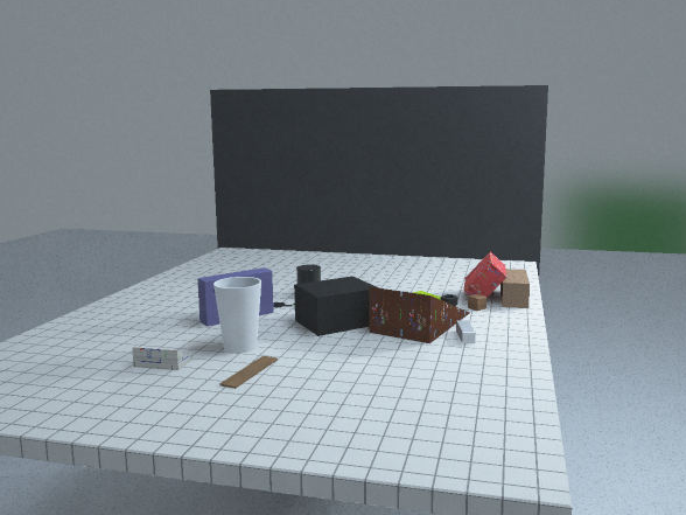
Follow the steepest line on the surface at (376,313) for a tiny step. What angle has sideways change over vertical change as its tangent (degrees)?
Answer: 0°
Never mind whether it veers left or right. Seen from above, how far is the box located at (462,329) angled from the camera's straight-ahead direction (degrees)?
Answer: 1°
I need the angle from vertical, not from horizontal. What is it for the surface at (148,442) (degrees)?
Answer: 90°
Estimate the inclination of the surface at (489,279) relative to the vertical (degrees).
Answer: 0°
